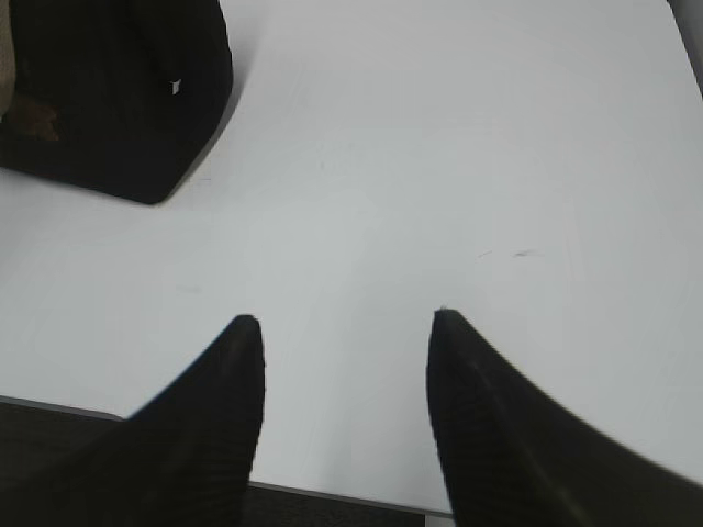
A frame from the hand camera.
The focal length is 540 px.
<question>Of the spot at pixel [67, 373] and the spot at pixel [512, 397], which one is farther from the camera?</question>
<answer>spot at pixel [67, 373]</answer>
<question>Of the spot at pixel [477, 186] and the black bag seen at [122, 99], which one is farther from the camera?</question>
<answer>spot at pixel [477, 186]</answer>
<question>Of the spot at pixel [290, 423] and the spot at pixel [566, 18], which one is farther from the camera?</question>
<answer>spot at pixel [566, 18]</answer>
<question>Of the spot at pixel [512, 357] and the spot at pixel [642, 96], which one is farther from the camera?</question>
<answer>spot at pixel [642, 96]</answer>
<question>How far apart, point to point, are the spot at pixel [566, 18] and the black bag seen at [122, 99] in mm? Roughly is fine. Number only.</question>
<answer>455</answer>
